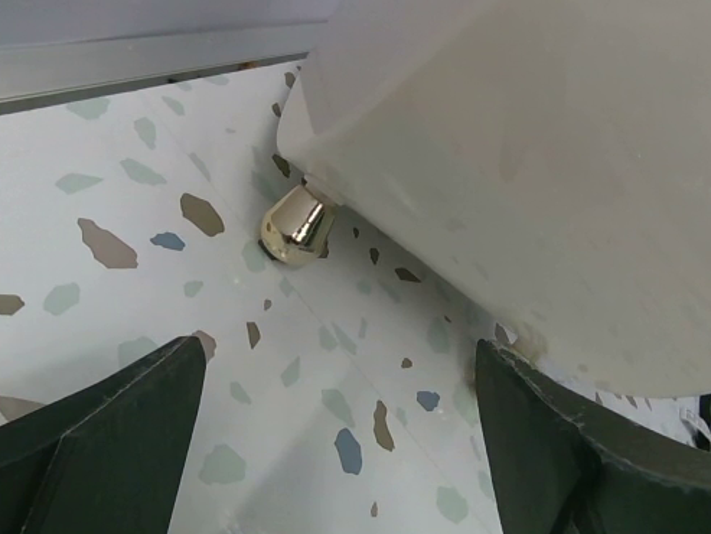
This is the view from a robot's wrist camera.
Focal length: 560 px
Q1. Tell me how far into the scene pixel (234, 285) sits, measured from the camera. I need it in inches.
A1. I'd estimate 7.8 inches.

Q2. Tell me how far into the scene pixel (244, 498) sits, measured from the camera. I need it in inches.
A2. I'd estimate 6.4 inches.

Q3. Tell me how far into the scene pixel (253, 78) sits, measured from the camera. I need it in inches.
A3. I'd estimate 10.7 inches.

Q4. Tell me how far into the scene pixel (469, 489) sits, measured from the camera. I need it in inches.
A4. I'd estimate 9.1 inches.

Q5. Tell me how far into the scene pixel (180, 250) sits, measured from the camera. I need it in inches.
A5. I'd estimate 7.5 inches.

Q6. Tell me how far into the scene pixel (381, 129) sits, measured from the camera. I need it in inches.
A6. I'd estimate 6.1 inches.

